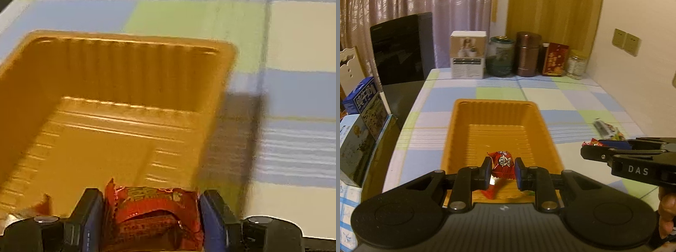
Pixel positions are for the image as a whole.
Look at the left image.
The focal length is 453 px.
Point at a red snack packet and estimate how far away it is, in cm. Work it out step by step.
Pixel: (152, 215)
Endpoints: (151, 251), (155, 188)
Span in pixels = √((155 - 151)² + (251 - 188)²) = 63 px
Actual span ≈ 2.0 cm
Depth = focal length · actual span / span in pixels = 453 · 2.0 / 63 = 14.4 cm
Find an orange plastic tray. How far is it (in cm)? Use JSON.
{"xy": [128, 51], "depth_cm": 41.9}
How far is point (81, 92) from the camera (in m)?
0.46
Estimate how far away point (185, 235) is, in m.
0.13
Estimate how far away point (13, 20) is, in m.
0.63
